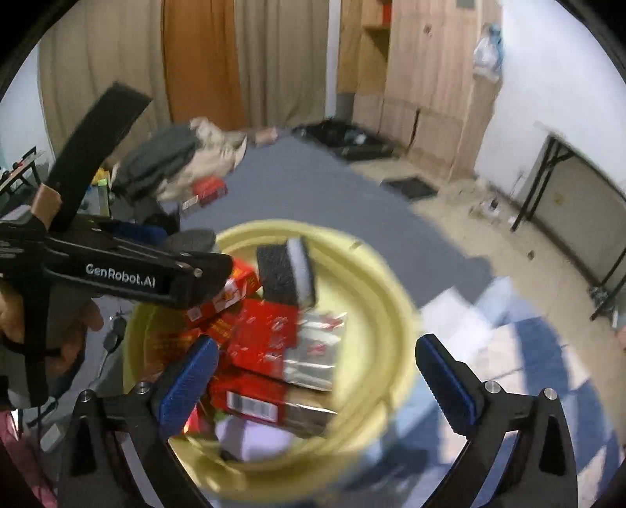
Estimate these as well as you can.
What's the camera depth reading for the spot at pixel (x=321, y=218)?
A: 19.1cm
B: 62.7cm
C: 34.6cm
C
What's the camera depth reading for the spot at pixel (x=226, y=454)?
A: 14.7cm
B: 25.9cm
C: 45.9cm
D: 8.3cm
A
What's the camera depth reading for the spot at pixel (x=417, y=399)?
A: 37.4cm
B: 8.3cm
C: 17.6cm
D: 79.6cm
C
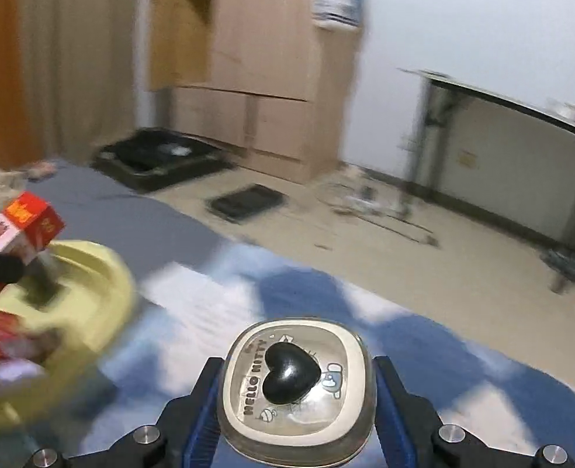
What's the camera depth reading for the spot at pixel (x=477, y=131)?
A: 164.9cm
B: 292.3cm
A
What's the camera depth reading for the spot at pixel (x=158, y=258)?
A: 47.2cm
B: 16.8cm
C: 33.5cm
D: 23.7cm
A
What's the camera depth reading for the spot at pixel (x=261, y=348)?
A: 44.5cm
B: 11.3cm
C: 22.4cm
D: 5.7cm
B
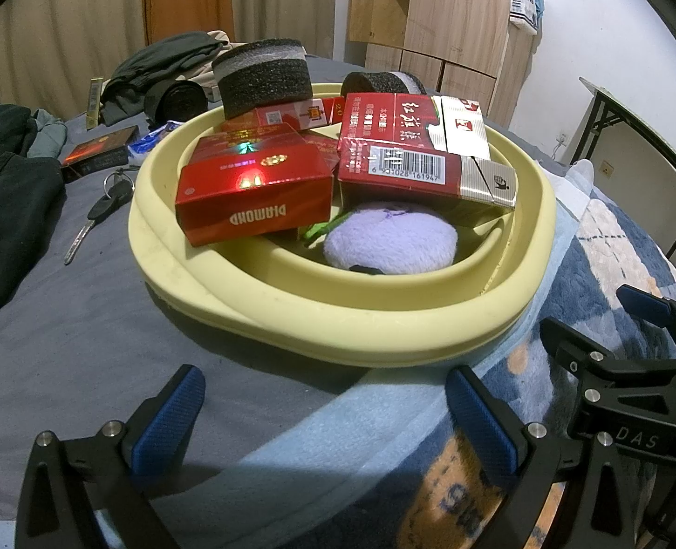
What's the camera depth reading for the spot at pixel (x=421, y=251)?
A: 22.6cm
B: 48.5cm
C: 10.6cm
C
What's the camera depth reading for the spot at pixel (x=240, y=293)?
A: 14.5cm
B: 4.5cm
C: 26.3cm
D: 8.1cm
D
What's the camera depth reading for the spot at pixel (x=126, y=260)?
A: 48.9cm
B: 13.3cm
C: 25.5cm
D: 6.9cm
B
